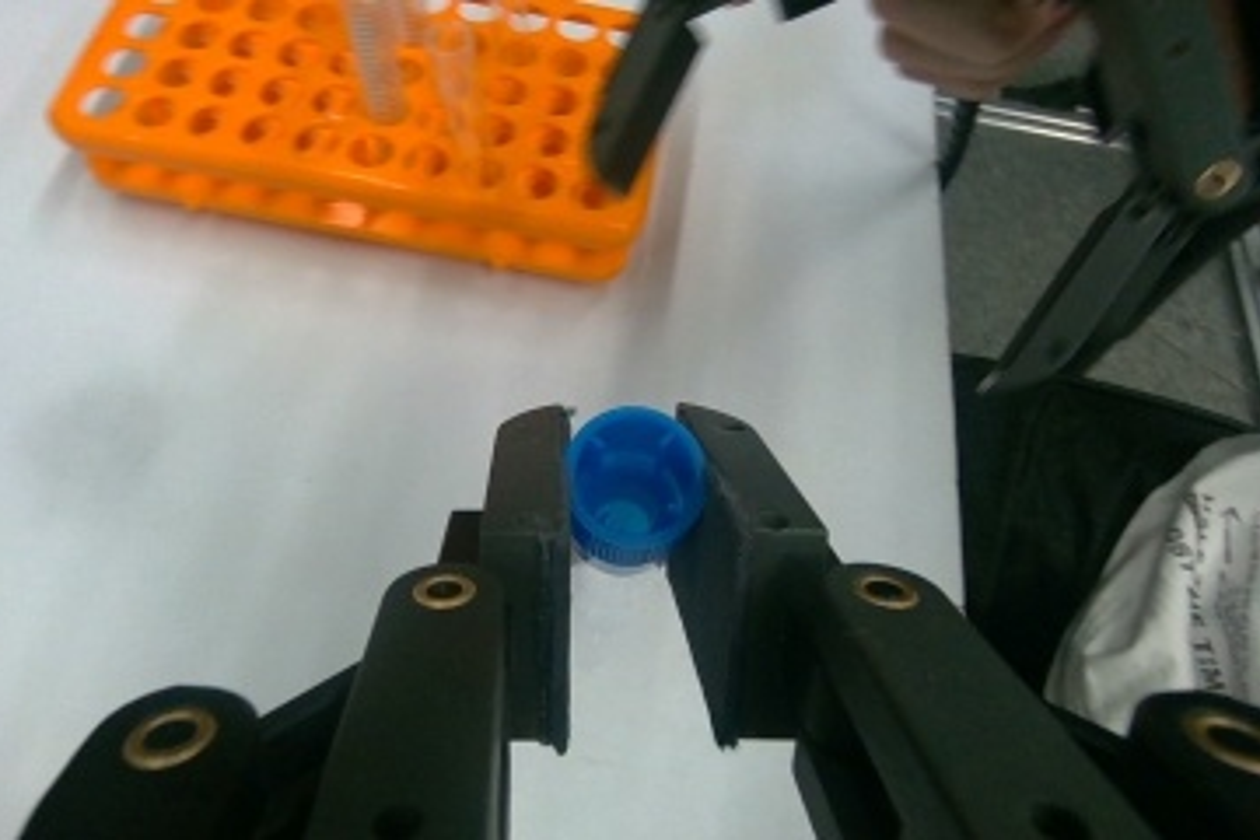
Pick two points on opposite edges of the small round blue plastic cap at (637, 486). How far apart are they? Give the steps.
Actual span ≈ 1.9 cm
Edge pixels: (637, 407), (637, 565)
Span in pixels = 565 - 407 = 158 px
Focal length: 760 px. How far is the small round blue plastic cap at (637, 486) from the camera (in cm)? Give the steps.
Distance = focal length × actual span / span in pixels = 760 × 1.9 / 158 = 9.1 cm
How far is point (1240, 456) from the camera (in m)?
0.387
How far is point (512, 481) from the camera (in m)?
0.088
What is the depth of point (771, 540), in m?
0.076
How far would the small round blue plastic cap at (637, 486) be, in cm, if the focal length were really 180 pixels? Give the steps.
Distance = focal length × actual span / span in pixels = 180 × 1.9 / 158 = 2.2 cm
